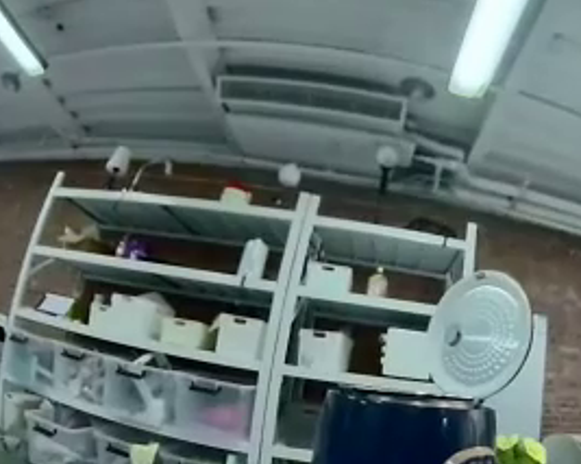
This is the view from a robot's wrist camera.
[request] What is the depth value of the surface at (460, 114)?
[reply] The depth is 2.10 m.
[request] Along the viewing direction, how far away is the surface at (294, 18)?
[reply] The depth is 1.96 m.
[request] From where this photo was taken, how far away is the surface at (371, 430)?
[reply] Depth: 0.35 m.
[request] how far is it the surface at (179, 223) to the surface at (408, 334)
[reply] Best guess: 1.75 m.
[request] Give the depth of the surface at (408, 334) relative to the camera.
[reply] Estimated at 1.58 m.
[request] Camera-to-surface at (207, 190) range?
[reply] The surface at (207, 190) sits about 2.95 m away.
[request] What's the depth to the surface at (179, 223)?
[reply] Approximately 2.51 m.
